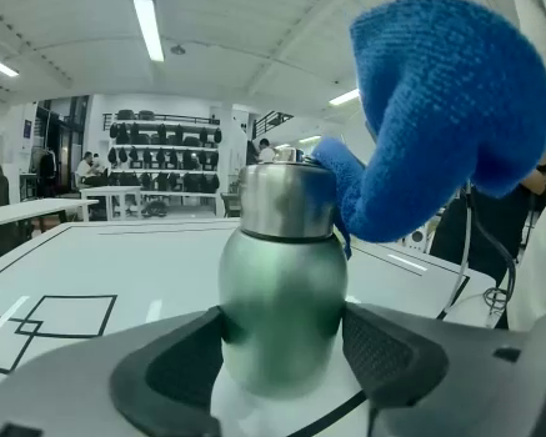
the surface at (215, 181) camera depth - 347.3 cm
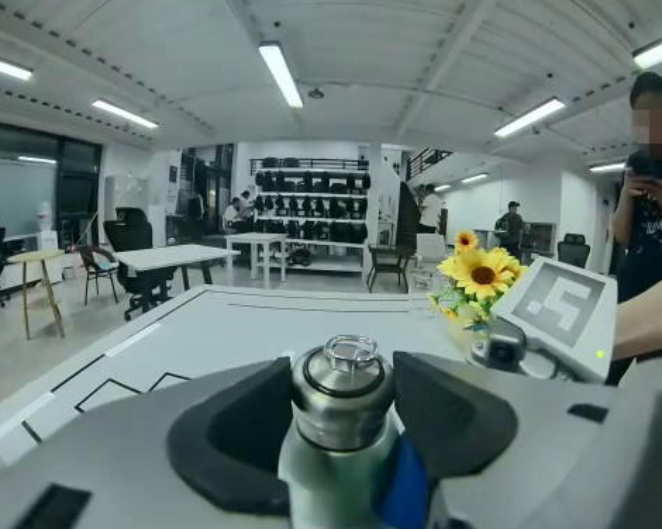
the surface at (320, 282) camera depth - 343.0 cm
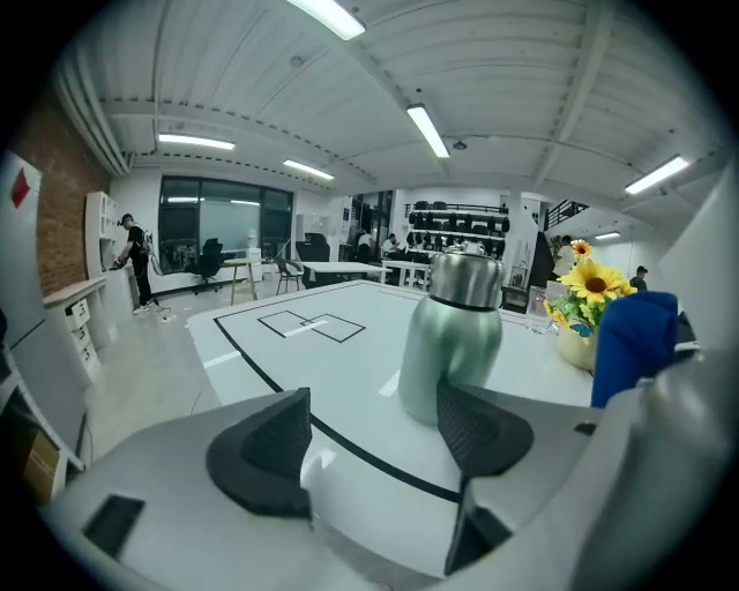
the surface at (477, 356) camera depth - 9.7 cm
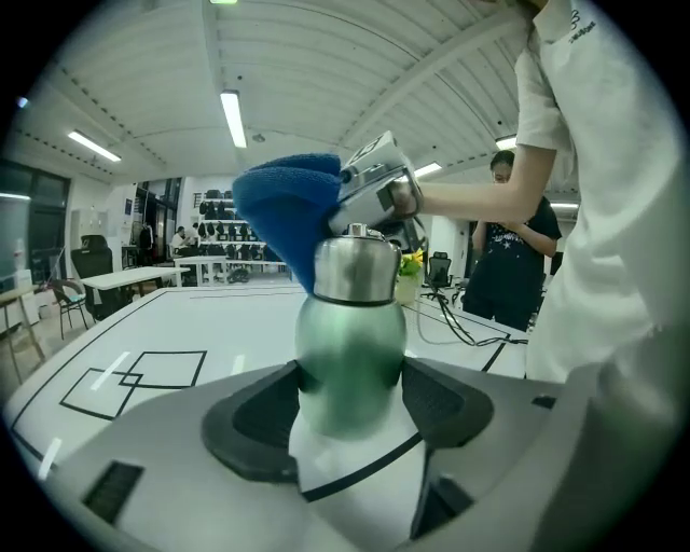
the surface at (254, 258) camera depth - 309.7 cm
